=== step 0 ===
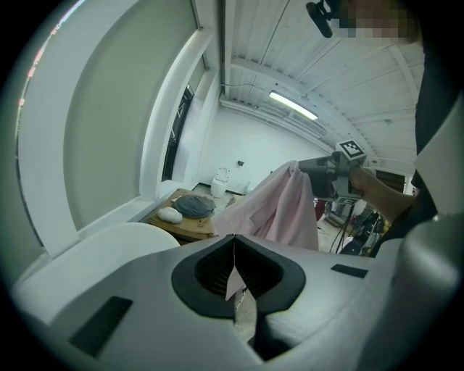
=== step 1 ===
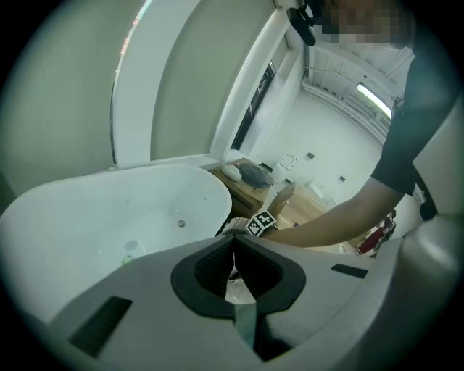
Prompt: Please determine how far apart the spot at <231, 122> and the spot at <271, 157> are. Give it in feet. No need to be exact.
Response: 8

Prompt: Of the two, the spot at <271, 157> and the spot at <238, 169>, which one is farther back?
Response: spot at <271, 157>

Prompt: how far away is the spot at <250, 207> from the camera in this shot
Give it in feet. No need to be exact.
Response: 3

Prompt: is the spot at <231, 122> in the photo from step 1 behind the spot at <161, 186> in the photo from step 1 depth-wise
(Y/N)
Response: Y

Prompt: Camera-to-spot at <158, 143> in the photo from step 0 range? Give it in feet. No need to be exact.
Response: 3

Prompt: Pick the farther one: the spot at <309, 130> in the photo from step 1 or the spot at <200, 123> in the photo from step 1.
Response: spot at <309, 130> in the photo from step 1

